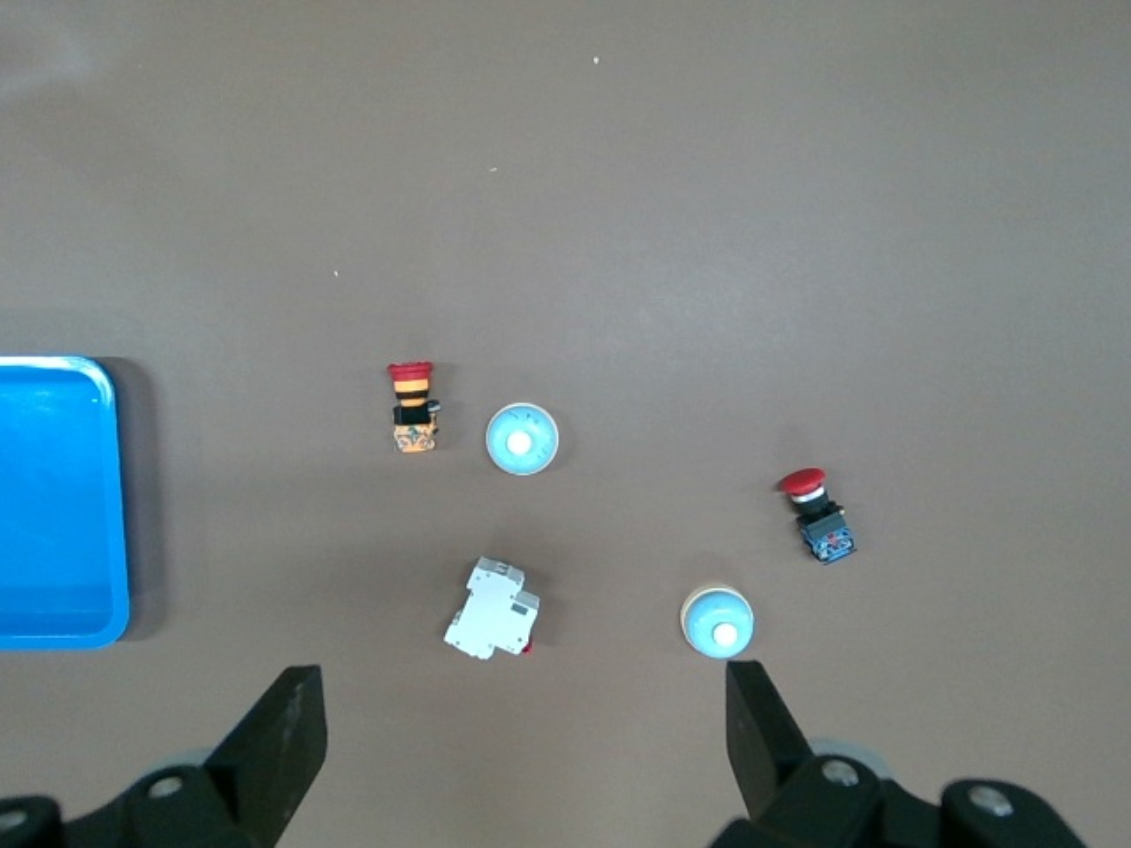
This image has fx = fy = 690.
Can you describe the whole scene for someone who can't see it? A plain grey surface holds a few small, spread-out items: two red-topped switch-like parts, two round light-blue objects with white centres, and a white circuit breaker. Part of a bright blue tray shows at the left edge. Two black gripper fingers reach in from the bottom.
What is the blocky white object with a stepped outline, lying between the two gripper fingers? It looks like a white circuit breaker lying on its side.
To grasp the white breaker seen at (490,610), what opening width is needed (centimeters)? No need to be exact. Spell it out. six centimetres
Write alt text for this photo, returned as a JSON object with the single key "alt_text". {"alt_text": "View past two black gripper fingers of small electrical parts and round light-blue items scattered on a grey surface, with a blue tray at the left edge."}
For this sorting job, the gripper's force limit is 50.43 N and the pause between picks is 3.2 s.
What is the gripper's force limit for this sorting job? The gripper's force limit is 50.43 N.
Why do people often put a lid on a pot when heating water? A lid keeps heat and steam in, so the water boils sooner.
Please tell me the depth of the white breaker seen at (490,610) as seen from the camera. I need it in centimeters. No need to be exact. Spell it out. fifty-nine centimetres
